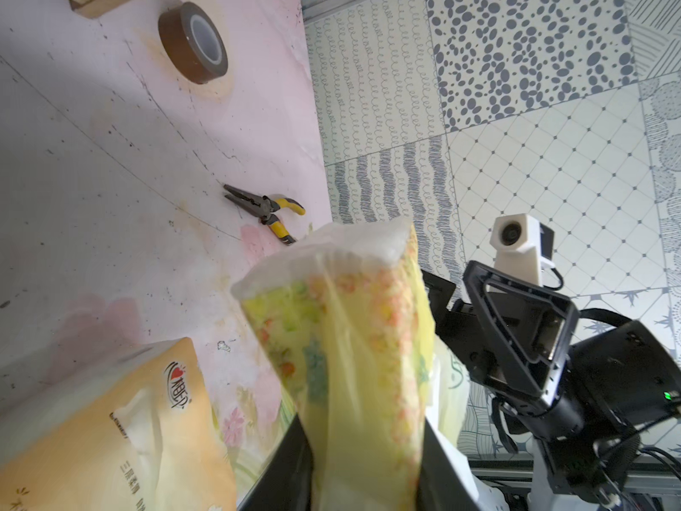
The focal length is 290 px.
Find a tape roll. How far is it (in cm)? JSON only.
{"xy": [189, 34], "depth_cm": 25.2}
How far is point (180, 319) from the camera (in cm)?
23.4
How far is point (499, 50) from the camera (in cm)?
58.3
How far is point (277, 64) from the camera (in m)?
0.469
